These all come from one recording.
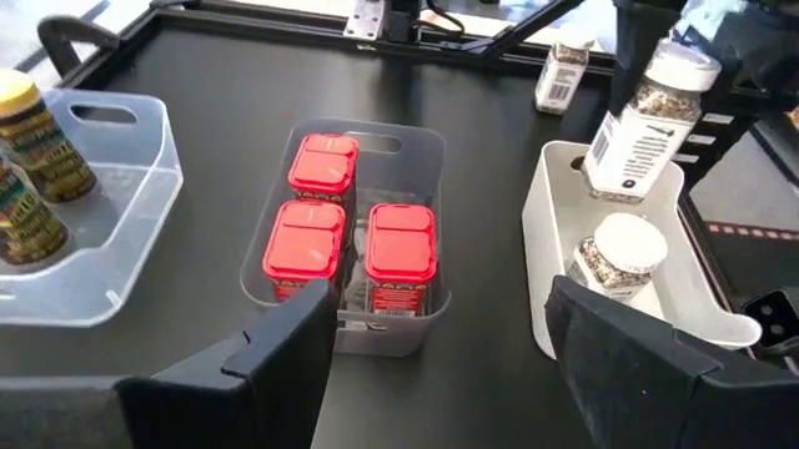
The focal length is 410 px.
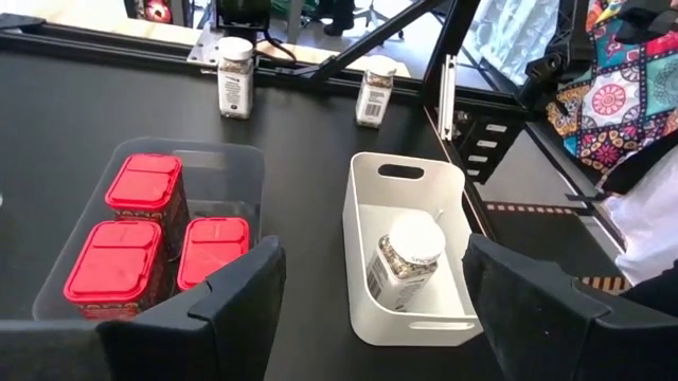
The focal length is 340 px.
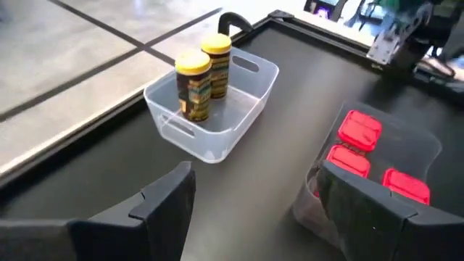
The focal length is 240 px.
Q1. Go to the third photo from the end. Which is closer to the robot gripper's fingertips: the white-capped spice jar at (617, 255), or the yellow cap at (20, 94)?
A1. white-capped spice jar

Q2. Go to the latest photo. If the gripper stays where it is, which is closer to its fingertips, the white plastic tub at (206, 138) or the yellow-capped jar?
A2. white plastic tub

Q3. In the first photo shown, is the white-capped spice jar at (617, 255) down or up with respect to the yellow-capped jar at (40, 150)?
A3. down

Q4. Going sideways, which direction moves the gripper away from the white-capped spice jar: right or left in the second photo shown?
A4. right

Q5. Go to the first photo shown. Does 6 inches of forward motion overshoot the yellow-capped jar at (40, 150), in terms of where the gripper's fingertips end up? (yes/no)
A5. no

